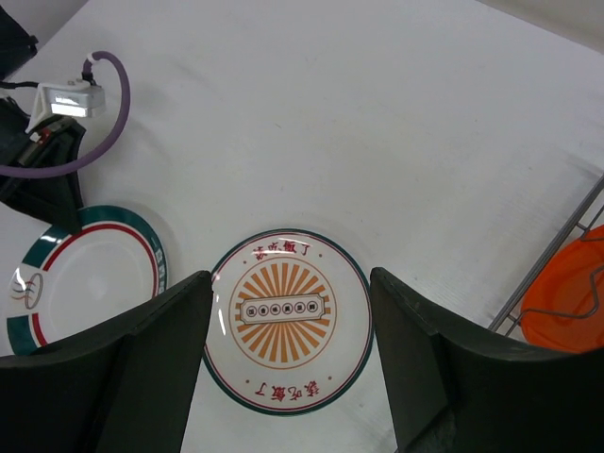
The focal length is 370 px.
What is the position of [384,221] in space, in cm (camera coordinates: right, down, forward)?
(8.4, -0.8, 39.1)

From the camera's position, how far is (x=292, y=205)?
1.354 ft

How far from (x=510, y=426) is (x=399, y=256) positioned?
332 mm

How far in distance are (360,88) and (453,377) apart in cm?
42.5

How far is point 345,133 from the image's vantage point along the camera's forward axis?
427 millimetres

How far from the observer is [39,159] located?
380 millimetres

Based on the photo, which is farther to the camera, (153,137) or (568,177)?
(153,137)

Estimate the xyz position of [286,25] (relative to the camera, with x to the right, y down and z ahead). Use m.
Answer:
(-0.023, -0.269, 0.488)

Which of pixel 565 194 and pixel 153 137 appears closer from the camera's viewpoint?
pixel 565 194

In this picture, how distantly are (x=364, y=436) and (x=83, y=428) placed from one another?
32.6cm

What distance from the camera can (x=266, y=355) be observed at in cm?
36.7

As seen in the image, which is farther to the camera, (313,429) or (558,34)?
(558,34)

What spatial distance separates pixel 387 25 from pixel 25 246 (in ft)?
1.734

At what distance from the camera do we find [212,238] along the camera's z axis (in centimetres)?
41.8

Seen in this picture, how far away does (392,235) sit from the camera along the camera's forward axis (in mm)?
385

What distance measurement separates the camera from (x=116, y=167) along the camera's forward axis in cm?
46.7

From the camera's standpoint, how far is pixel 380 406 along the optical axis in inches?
13.47

